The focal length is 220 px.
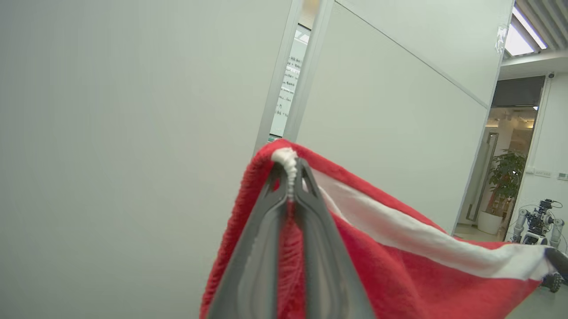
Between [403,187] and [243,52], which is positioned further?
[403,187]

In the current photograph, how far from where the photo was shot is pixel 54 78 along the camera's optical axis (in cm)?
38.3

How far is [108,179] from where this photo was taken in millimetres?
444

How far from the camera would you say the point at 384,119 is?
2.333ft

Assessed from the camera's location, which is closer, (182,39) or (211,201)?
(182,39)

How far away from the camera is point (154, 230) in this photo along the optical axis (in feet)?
1.617

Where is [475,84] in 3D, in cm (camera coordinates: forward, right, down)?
(88.2, 80.7, -29.1)

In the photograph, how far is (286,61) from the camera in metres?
0.559

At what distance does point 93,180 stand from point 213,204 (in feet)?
0.825

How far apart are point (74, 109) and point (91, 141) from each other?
0.067m

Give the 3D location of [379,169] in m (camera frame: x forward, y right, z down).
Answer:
(0.736, 0.327, 0.056)

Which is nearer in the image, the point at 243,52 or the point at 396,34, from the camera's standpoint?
the point at 243,52

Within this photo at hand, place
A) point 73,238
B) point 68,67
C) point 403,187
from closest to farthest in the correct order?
point 68,67, point 73,238, point 403,187

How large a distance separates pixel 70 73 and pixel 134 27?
5.90 inches

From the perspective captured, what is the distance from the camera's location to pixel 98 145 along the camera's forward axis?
0.430 metres

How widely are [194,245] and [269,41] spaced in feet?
1.775

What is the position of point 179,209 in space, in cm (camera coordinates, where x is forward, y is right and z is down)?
(50.9, -24.7, 13.2)

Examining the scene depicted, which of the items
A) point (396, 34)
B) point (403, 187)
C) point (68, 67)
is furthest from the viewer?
point (403, 187)

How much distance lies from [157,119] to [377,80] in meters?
0.629

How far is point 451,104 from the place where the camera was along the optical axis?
83.9cm

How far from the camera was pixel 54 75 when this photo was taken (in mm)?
383

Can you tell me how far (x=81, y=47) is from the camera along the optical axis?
1.287ft

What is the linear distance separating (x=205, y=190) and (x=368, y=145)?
0.512 m
